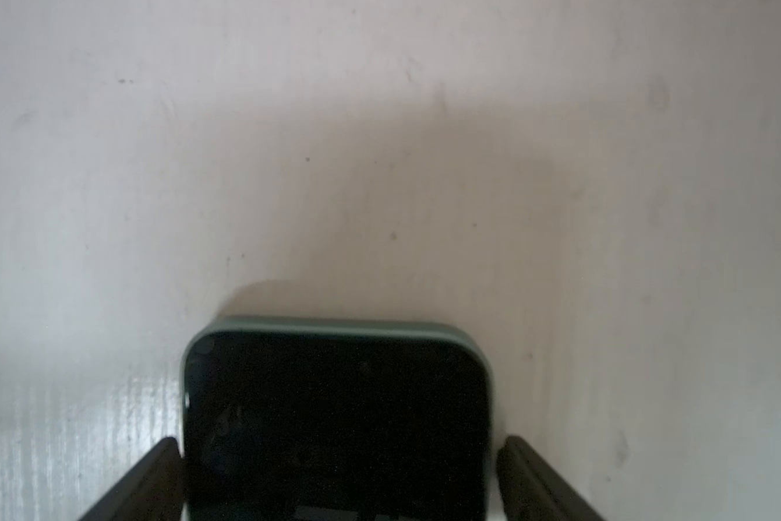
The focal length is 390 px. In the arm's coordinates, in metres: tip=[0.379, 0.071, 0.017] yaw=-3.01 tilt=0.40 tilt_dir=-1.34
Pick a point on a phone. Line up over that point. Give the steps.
Phone: at (337, 416)
Going straight down, the gripper lands at: (336, 459)
Offset right in the image: about 0.000 m
Offset up in the image: about 0.013 m
Image right, in the arm's axes = (cos(yaw), sin(yaw)) = (cos(-3.01), sin(-3.01)) = (-0.991, -0.131)
Image up, in the arm's axes = (-sin(yaw), cos(yaw)) = (0.131, -0.991)
Move = offset right * image right + offset up * image up = 0.000 * (-0.991, -0.131) + 0.013 * (0.131, -0.991) = (0.002, -0.013) m
Goal = tip + move = (0.379, 0.071) + (0.002, -0.013) = (0.381, 0.058) m
Length of the move = sqrt(0.002^2 + (-0.013)^2) = 0.013 m
Lined up before the move (within 0.02 m)? 0.013 < 0.02, so yes
